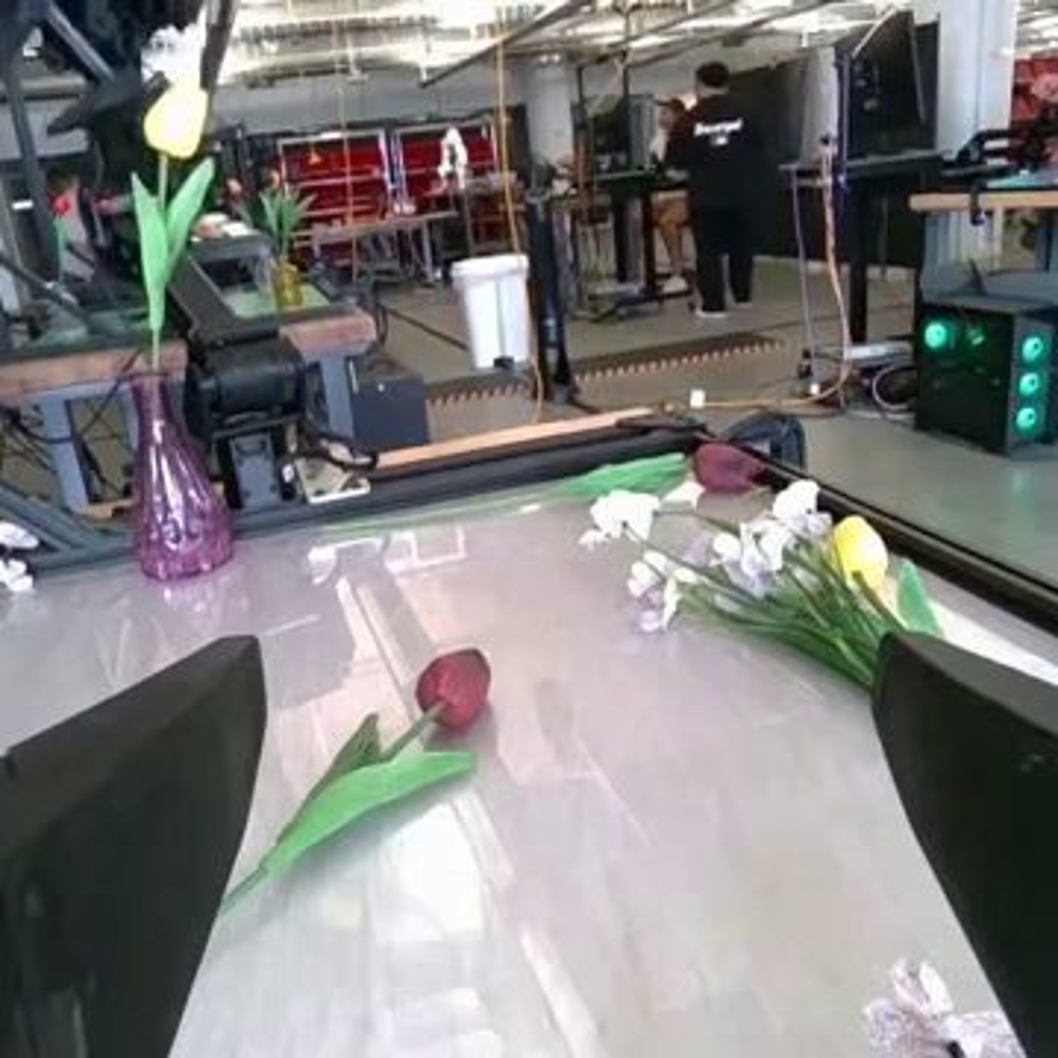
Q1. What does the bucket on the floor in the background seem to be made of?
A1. White plastic

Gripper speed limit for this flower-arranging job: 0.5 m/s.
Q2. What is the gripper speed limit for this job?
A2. 0.5 m/s

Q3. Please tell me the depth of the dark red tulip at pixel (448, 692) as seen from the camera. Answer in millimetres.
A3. ~444 mm

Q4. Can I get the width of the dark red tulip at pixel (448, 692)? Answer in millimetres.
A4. ~36 mm

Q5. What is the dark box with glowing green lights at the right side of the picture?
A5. It looks like a desktop computer tower with lit-up fans.

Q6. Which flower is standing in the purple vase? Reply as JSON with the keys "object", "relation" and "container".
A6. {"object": "yellow tulip", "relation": "in", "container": "purple vase"}

